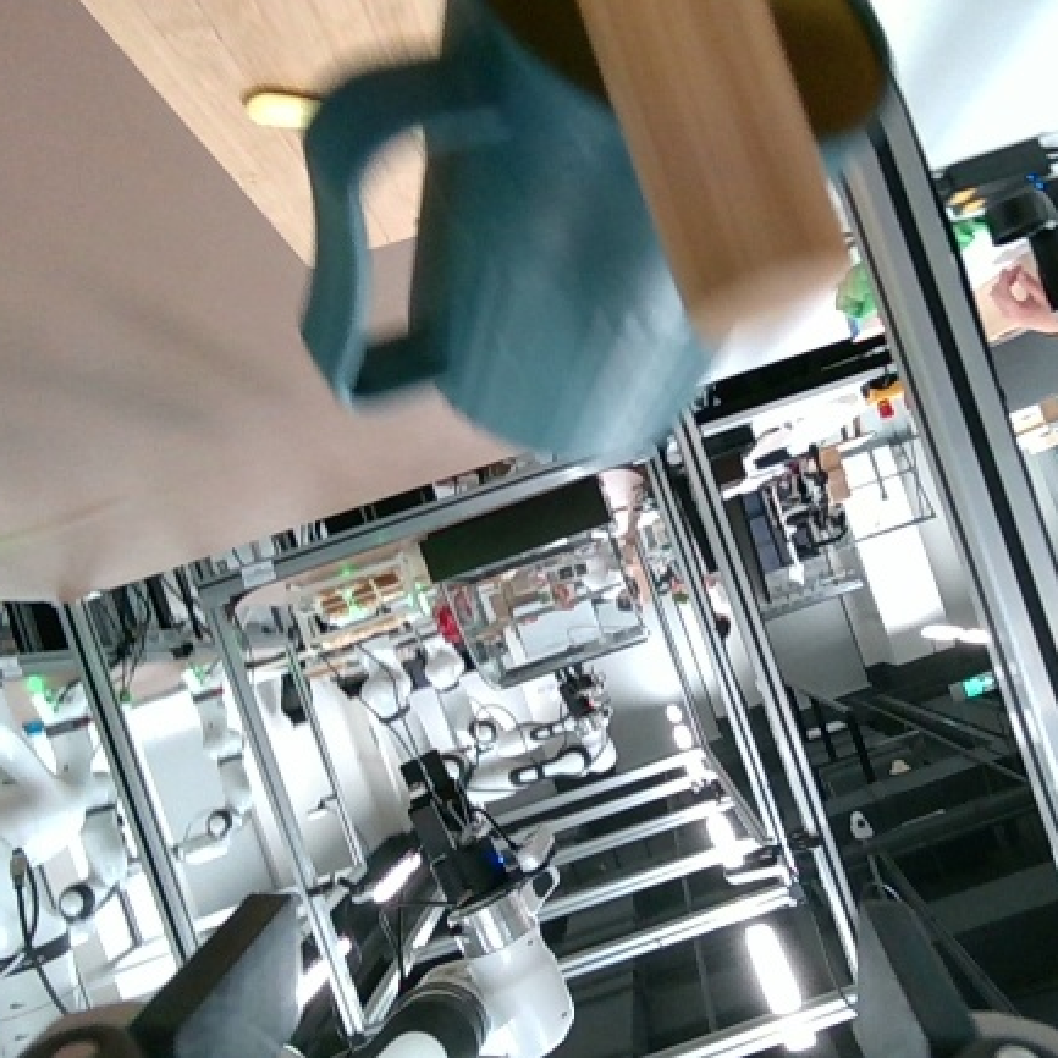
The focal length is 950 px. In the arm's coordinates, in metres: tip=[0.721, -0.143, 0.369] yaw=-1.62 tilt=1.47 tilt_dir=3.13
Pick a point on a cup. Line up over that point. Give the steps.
Cup: at (514, 269)
Where the gripper would land: (341, 271)
Error right in the picture ~ 0.029 m
Error up in the picture ~ -0.002 m
Picture right, in the arm's axes = (cos(yaw), sin(yaw)) = (cos(-1.62), sin(-1.62)) = (-0.049, -0.999)
Picture up, in the arm's axes = (-sin(yaw), cos(yaw)) = (0.999, -0.049)
Move = error right * picture right + error up * picture up = 0.029 * (-0.049, -0.999) + (-0.002) * (0.999, -0.049) = (-0.003, -0.029) m
New position = tip + move = (0.721, -0.143) + (-0.003, -0.029) = (0.718, -0.172) m
Distance to move = sqrt((-0.003)**2 + (-0.029)**2) = 0.029 m
Lined up before the move (within 0.02 m)? 0.029 >= 0.02, so no
